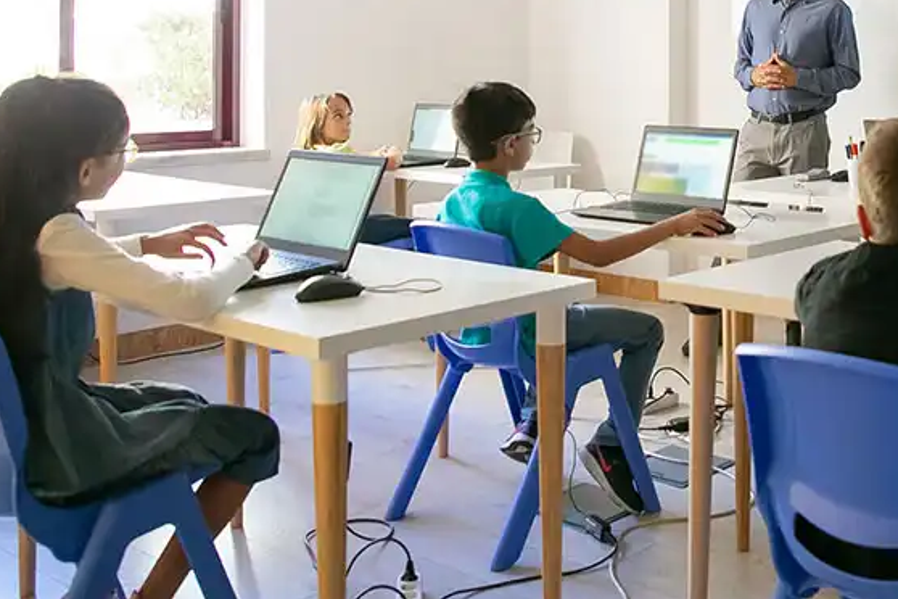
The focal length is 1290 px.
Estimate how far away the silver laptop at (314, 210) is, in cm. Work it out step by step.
Endpoints: (243, 288), (383, 158)
Real size ≈ 38.2 cm
Apparent size = √((383 - 243)² + (288 - 158)²) = 191 px
Distance from the camera = focal length × real size / apparent size = 1290 × 38.2 / 191 = 258.0 cm
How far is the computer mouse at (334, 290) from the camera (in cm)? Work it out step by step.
Endpoints: (294, 297), (364, 287)
Real size ≈ 12.1 cm
Apparent size = √((364 - 294)² + (297 - 287)²) = 71 px
Distance from the camera = focal length × real size / apparent size = 1290 × 12.1 / 71 = 219.8 cm
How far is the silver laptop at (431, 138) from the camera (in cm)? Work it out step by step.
Endpoints: (430, 103), (430, 166)
Real size ≈ 27.6 cm
Apparent size = 166 - 103 = 63 px
Distance from the camera = focal length × real size / apparent size = 1290 × 27.6 / 63 = 565.1 cm
